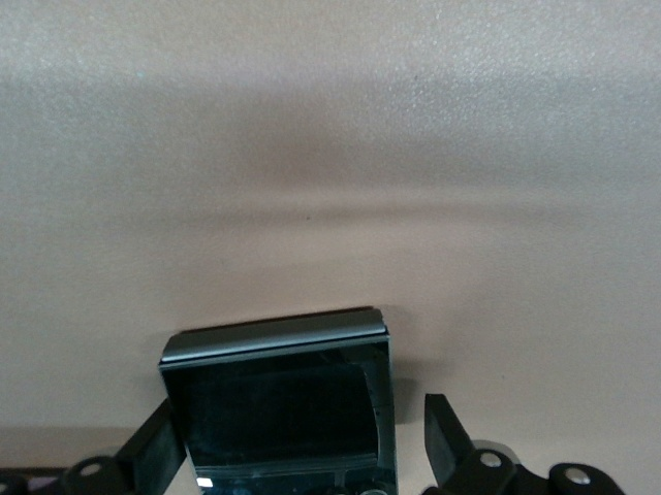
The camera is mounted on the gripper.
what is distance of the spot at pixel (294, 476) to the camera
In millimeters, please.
Around 141 mm
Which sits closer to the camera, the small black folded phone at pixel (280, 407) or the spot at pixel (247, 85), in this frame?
The spot at pixel (247, 85)
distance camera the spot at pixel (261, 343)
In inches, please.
Around 5.0 in
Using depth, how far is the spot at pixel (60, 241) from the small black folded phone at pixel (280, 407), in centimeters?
Around 8.6 cm
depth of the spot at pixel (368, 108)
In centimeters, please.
Around 11.4 cm
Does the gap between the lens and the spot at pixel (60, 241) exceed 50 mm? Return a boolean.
True
